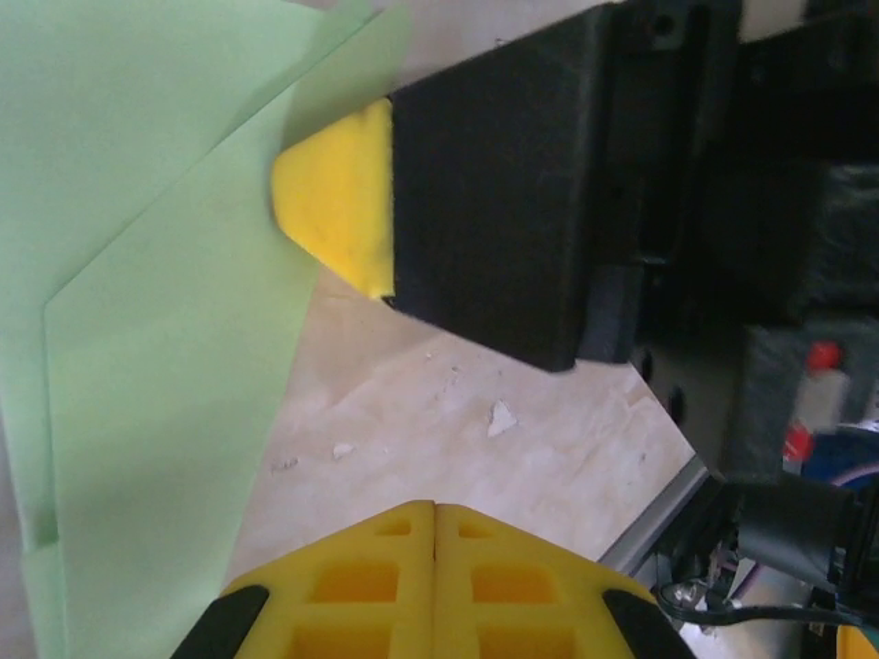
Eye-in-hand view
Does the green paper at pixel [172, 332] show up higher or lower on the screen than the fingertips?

higher

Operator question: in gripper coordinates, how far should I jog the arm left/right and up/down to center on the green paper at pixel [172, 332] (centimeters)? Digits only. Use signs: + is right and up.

(-5.3, 2.5)

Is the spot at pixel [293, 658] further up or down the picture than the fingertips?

down

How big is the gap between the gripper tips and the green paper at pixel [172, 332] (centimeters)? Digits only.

6.5

